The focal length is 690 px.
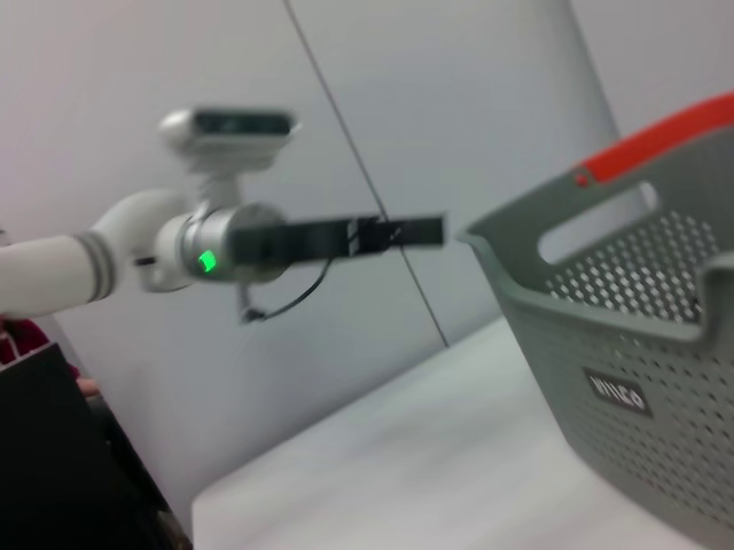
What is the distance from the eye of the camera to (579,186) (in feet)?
1.829

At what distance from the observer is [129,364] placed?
80.7cm

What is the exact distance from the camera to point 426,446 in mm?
667

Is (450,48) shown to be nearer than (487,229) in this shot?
No

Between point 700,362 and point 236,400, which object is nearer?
point 700,362

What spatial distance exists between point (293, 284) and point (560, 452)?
416mm

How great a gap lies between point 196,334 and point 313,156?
0.843 feet

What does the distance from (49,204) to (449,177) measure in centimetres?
47.6

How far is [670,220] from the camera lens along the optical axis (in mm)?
568

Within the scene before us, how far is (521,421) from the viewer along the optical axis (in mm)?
627

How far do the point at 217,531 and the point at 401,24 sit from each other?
61.9 centimetres

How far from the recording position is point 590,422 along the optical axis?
453mm

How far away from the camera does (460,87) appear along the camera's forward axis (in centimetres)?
89.0

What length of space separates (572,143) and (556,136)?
26 millimetres

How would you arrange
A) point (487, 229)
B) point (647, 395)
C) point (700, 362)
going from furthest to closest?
point (487, 229), point (647, 395), point (700, 362)

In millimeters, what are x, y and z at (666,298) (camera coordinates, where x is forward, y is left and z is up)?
(576, -241, -17)

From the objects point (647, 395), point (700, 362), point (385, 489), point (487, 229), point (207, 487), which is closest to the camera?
point (700, 362)

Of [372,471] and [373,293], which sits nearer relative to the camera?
[372,471]

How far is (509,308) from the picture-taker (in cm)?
48.3

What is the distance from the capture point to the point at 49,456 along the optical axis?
711mm

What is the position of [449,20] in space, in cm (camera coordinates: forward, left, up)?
(87.2, -9.3, 32.2)

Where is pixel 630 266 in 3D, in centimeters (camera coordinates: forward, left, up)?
(56.9, -20.9, 1.0)

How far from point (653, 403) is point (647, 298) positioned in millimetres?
237
